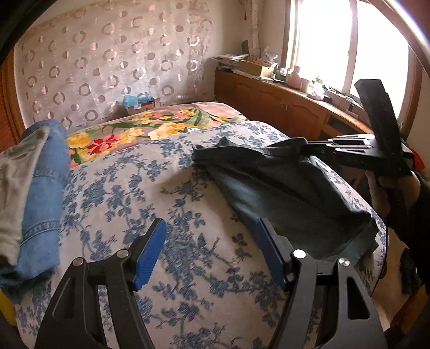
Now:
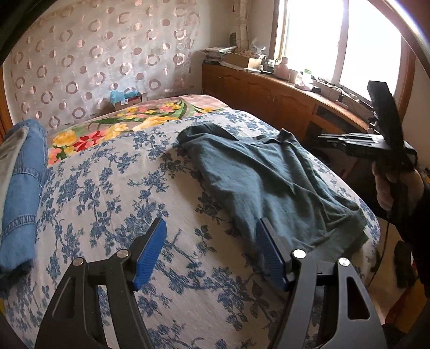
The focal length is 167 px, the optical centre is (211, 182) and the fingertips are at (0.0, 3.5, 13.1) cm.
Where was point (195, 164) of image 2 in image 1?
[223, 174]
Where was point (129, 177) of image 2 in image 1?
[161, 185]
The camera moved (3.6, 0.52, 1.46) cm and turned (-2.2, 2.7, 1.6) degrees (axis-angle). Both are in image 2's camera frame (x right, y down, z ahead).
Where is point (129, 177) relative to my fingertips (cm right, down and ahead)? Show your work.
Same point in image 1: (161, 185)
Lens distortion: too large to triangulate
Depth ≈ 23.5 cm
Right of the camera ≈ -12.5 cm
Down from the camera ≈ -0.7 cm
From the fingertips = (right, down, depth) − fingertips = (-12.5, -0.7, 23.5) − (0.0, 3.5, 13.1) = (-12.5, -4.2, 10.4) cm
Between the fingers? no
